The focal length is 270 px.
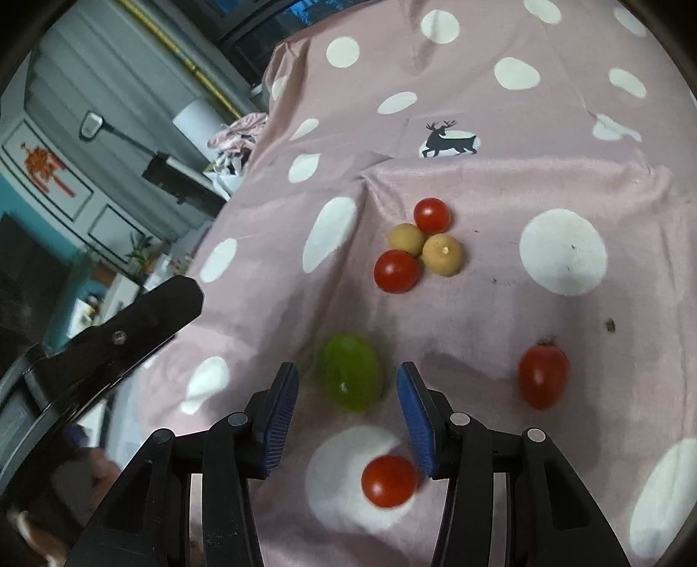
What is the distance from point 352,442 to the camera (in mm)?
145

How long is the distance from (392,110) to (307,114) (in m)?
0.214

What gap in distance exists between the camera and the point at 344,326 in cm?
18.1

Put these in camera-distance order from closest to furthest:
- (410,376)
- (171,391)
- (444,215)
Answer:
1. (410,376)
2. (444,215)
3. (171,391)

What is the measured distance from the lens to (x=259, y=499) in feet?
0.462

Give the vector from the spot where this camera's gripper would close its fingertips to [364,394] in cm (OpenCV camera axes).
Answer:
(0.8, 1.4, 0.9)

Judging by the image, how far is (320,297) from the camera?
0.576 ft

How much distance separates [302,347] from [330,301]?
37 millimetres

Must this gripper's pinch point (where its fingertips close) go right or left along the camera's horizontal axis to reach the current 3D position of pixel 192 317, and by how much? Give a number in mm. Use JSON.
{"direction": "left", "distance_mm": 61}

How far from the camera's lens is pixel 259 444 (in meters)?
0.068

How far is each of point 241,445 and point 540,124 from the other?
35.1cm

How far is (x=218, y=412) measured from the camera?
0.185m

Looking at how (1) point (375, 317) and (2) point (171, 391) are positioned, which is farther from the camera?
(2) point (171, 391)

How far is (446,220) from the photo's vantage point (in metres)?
0.179

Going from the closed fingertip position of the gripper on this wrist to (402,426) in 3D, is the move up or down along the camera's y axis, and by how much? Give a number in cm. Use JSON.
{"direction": "down", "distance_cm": 3.4}

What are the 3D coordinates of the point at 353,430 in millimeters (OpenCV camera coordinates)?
(3, 78, 149)

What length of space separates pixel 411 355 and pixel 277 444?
0.334ft

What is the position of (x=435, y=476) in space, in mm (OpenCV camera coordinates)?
(27, 54, 66)

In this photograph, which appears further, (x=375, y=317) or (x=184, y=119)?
(x=184, y=119)

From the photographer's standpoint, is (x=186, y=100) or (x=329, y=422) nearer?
(x=329, y=422)

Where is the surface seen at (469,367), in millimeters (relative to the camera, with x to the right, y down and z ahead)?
(68, 38, 136)

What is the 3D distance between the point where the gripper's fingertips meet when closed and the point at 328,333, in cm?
4.9

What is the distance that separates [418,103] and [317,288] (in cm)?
33.4

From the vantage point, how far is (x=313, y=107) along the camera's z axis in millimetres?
442

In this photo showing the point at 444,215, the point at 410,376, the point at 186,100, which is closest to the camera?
the point at 410,376

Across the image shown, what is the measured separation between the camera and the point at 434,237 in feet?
0.534

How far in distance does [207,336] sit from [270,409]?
0.222 meters
